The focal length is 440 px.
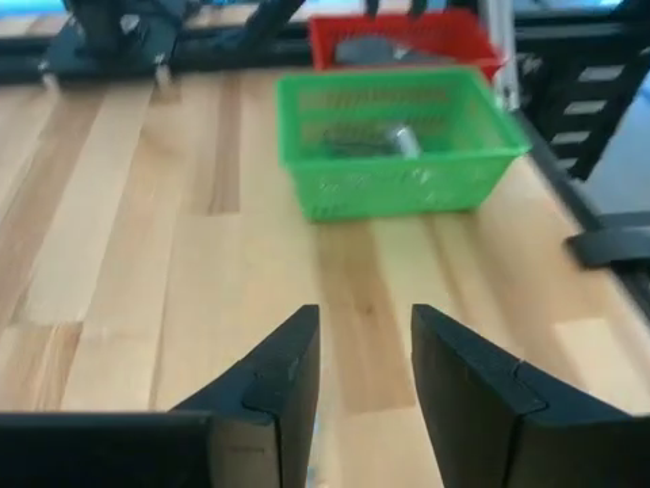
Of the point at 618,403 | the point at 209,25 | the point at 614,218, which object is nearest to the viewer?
the point at 618,403

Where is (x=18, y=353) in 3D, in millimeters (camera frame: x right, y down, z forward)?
(-167, 59, 239)

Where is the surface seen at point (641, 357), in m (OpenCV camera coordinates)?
(0.171, 0.061, 0.232)

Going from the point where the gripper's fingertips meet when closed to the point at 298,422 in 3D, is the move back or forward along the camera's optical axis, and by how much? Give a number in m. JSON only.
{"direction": "back", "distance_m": 0.039}

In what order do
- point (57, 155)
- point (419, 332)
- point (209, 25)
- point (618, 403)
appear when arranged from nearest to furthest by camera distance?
1. point (419, 332)
2. point (618, 403)
3. point (57, 155)
4. point (209, 25)

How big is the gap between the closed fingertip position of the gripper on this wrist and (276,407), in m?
0.05

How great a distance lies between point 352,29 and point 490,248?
0.26 m

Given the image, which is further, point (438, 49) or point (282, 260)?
point (438, 49)

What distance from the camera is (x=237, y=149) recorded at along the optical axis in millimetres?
365

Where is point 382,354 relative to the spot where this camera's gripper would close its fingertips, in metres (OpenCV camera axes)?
(0.019, 0.039, 0.126)

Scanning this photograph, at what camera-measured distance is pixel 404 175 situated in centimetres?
26.9

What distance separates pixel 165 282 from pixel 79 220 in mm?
93

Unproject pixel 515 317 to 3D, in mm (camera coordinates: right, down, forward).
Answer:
(110, 43, 250)

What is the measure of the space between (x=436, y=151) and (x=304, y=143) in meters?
0.11

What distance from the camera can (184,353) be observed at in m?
0.24

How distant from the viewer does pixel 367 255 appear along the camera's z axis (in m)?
0.28

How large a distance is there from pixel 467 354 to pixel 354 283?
0.632ft

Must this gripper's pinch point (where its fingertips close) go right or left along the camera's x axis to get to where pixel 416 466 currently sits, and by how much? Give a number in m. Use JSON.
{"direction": "right", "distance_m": 0.030}

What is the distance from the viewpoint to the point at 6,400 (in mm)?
221

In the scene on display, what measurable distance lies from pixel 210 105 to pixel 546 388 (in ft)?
1.34

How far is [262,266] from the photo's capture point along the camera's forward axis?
279 millimetres

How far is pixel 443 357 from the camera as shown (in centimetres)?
8.2

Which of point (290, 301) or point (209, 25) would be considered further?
point (209, 25)

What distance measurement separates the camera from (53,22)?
1.798ft

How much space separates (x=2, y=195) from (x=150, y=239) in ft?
0.44

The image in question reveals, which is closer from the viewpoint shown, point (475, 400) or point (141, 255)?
point (475, 400)

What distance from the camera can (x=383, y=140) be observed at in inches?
14.09
